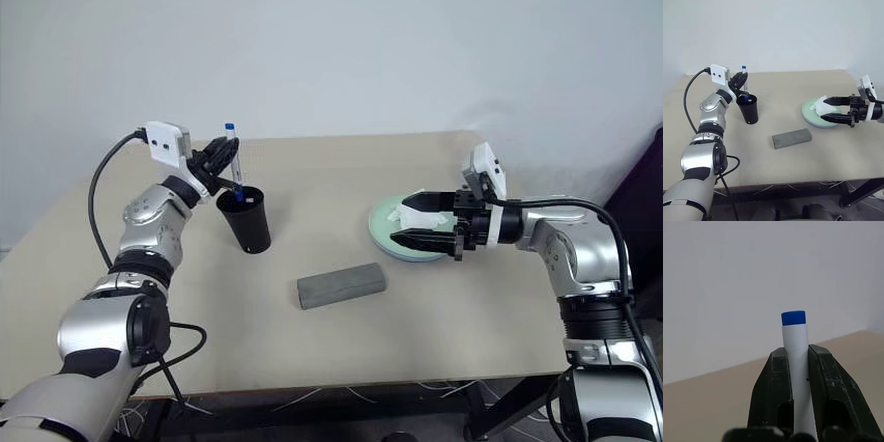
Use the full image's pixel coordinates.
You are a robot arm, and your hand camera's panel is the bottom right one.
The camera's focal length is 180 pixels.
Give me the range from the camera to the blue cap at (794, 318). 3.6 inches.
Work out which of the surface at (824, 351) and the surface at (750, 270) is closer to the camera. The surface at (824, 351).
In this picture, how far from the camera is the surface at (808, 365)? 3.6 inches.
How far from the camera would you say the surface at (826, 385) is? 2.5 inches.
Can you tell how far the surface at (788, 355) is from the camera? 3.6 inches.
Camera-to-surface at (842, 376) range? 2.6 inches.
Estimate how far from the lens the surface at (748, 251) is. 19.4 inches.
